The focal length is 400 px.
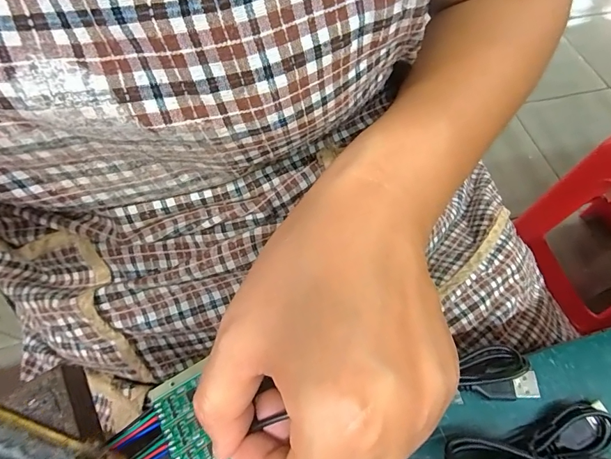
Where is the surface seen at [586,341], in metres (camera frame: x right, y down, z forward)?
(0.152, 0.060, 0.200)

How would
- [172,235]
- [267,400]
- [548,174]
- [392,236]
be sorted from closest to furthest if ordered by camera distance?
[392,236] → [267,400] → [172,235] → [548,174]

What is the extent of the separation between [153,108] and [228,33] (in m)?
0.034

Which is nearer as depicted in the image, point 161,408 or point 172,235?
point 161,408

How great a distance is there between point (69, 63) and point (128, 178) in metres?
0.058

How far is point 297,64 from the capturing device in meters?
0.127

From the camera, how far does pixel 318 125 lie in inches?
6.33

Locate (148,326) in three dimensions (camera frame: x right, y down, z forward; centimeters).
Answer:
(-8.3, 5.2, 22.8)

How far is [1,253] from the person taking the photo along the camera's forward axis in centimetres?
26.2

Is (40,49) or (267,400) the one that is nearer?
(40,49)

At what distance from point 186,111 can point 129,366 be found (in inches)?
6.95

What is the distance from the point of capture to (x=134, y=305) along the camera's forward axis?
8.89 inches

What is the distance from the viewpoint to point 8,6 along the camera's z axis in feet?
0.384

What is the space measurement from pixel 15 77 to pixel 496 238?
0.302 meters

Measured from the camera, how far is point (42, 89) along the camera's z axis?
0.399 ft

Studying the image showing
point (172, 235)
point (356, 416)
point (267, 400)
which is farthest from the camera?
point (172, 235)

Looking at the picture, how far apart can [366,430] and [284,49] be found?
116 mm

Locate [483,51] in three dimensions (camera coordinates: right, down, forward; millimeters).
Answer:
(91, -91, 190)

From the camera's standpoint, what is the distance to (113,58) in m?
0.124

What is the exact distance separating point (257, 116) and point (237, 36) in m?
0.026

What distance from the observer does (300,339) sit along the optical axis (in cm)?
12.8

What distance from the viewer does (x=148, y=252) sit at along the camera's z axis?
22.5cm

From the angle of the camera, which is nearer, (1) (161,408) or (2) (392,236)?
(2) (392,236)
